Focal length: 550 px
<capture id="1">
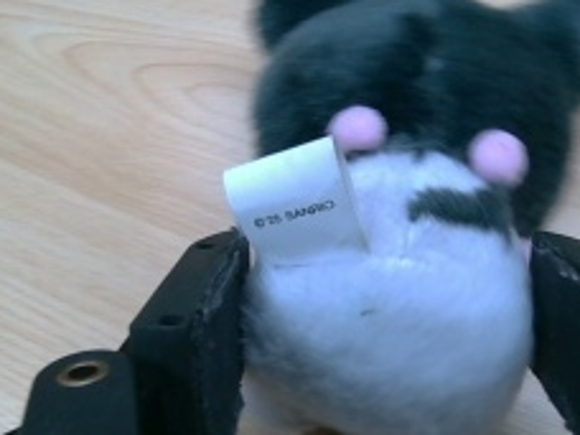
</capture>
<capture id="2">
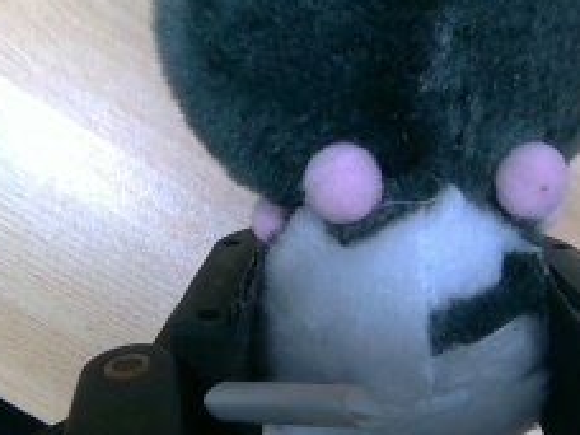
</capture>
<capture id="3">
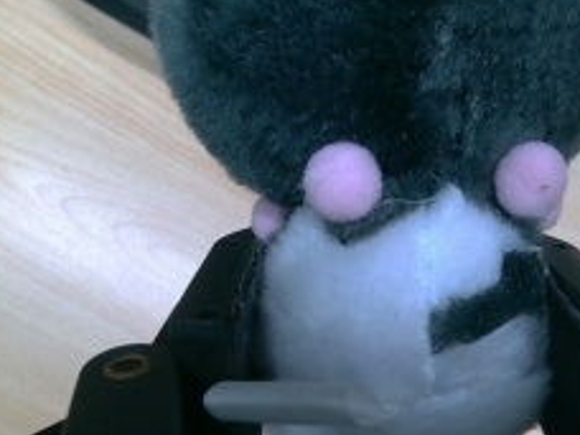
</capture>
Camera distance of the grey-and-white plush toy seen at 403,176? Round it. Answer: 7 cm
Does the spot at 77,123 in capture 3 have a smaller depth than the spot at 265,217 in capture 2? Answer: No
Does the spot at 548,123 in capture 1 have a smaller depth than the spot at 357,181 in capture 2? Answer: No
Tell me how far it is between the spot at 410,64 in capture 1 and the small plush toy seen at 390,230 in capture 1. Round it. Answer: 4 cm
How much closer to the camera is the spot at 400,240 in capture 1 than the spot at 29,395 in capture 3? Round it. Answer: 23 cm
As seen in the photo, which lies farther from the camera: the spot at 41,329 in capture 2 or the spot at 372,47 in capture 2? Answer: The spot at 41,329 in capture 2
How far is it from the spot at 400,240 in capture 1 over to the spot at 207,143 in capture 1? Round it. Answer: 10 cm
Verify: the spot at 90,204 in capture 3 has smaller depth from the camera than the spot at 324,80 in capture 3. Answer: No
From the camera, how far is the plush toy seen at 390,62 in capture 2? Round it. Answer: 6 cm
